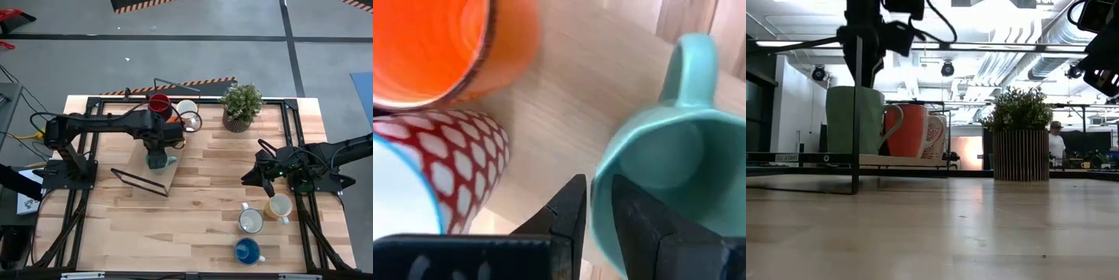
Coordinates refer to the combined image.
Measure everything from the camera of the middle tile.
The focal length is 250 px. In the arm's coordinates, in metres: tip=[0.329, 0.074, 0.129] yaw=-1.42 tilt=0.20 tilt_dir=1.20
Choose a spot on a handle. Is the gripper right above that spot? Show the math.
Handle: at (694, 57)
Where the gripper would land: (613, 137)
Offset right in the picture ≈ 0.036 m
Offset up in the picture ≈ 0.053 m
Picture right, in the arm's axes = (cos(yaw), sin(yaw)) = (cos(-1.42), sin(-1.42)) = (0.150, -0.989)
Picture up, in the arm's axes = (-sin(yaw), cos(yaw)) = (0.989, 0.150)
Move = offset right * picture right + offset up * picture up = 0.036 * (0.150, -0.989) + 0.053 * (0.989, 0.150) = (0.058, -0.028) m
Goal = tip + move = (0.329, 0.074) + (0.058, -0.028) = (0.387, 0.046) m
Distance to move = sqrt(0.058^2 + (-0.028)^2) = 0.064 m
Lined up (within 0.02 m)? 0.064 >= 0.02, so no
